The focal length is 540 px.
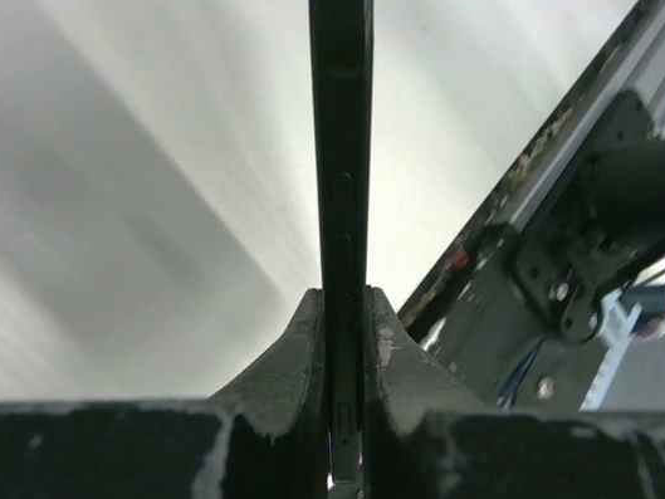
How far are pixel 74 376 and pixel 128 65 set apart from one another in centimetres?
11.5

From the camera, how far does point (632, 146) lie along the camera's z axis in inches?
12.48

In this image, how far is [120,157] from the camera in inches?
7.96

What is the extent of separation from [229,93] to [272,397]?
0.175m

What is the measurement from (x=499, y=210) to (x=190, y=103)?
182mm

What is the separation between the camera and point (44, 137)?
0.190 meters

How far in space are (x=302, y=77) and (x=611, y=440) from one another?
0.235 metres

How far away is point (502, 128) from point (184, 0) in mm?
189

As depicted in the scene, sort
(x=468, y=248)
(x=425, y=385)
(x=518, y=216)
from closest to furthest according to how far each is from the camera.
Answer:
1. (x=425, y=385)
2. (x=468, y=248)
3. (x=518, y=216)

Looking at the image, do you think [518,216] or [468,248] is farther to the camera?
[518,216]

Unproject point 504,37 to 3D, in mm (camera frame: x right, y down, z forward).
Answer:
(106, -131, 326)

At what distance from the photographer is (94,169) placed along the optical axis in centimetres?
19.7

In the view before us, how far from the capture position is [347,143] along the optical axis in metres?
0.074

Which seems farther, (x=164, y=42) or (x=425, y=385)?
(x=164, y=42)

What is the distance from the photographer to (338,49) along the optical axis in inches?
2.56

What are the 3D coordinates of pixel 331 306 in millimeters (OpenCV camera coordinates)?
(0, 10, 99)

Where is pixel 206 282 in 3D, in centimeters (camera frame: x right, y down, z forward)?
(-4.9, 1.3, 21.4)

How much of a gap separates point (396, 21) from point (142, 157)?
0.154 m

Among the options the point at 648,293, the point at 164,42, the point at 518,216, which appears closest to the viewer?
the point at 164,42

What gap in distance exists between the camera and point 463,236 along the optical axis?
0.291 metres

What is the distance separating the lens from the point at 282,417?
0.068 meters

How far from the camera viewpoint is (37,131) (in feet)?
0.619
